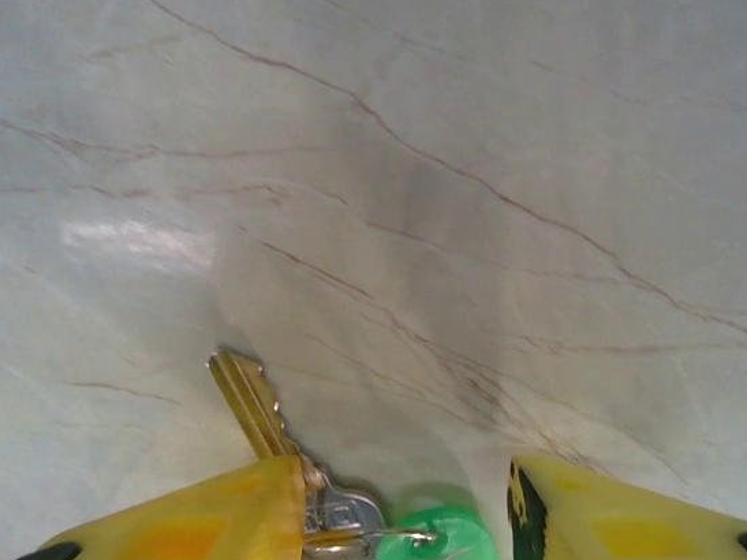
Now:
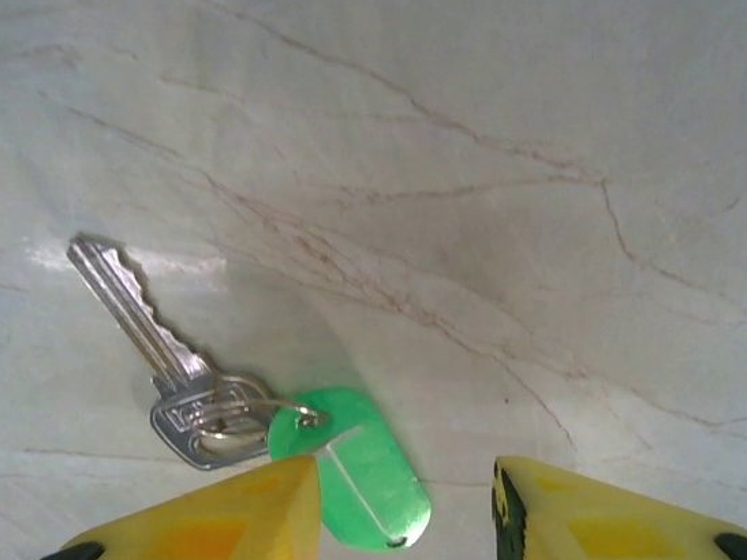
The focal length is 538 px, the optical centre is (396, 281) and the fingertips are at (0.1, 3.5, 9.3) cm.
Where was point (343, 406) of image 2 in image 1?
[456, 528]
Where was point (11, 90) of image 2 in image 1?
[211, 222]
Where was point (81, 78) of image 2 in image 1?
[283, 215]
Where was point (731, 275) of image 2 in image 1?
out of view
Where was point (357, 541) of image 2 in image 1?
out of view
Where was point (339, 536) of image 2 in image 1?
out of view
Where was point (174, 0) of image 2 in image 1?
[397, 153]
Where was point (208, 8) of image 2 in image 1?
[431, 164]
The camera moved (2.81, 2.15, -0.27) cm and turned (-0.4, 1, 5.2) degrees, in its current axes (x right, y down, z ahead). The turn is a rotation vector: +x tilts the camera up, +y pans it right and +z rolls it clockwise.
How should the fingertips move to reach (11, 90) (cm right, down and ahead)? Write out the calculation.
Match in image 1: (211, 222)
Lens distortion: small
Without the rotation = (211, 222) rotated by (0.4, -1, -5.2) degrees = (196, 235)
Shift in x = 196 − 11 = 185 px
Pixels from centre = 196 − 396 = -200 px
Depth = (focal length × move right − pixels from centre × move ahead) ÷ shift = (538 × 2.81 − (-200) × (-0.27)) ÷ 185 = (1511.78 − 54) ÷ 185 = 1457.78 ÷ 185 = 7.9 cm
Right of the camera = (x − centre x) × depth ÷ focal length = (11 − 396) × 7.9 ÷ 538 = -5.7 cm
Down from the camera = (y − centre y) × depth ÷ focal length = (90 − 281) × 7.9 ÷ 538 = -2.8 cm
Offset = (right, down, depth) − fingertips = (-5.7, -2.8, 7.9) − (0.1, 3.5, 9.3) = (-5.8, -6.3, -1.4) cm
Between the fingers? no
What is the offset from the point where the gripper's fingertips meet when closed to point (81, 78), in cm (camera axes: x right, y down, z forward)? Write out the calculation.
Match in image 1: (283, 215)
Lens distortion: small
Without the rotation = (283, 215) rotated by (0.4, -1, -5.2) degrees = (267, 222)
Shift in x = 267 − 81 = 186 px
Pixels from centre = 267 − 396 = -129 px
Depth = (focal length × move right − pixels from centre × move ahead) ÷ shift = (538 × 2.81 − (-129) × (-0.27)) ÷ 186 = (1511.78 − 34.83) ÷ 186 = 1476.95 ÷ 186 = 7.9 cm
Right of the camera = (x − centre x) × depth ÷ focal length = (81 − 396) × 7.9 ÷ 538 = -4.6 cm
Down from the camera = (y − centre y) × depth ÷ focal length = (78 − 281) × 7.9 ÷ 538 = -3.0 cm
Offset = (right, down, depth) − fingertips = (-4.6, -3.0, 7.9) − (0.1, 3.5, 9.3) = (-4.7, -6.5, -1.4) cm
Between the fingers? no
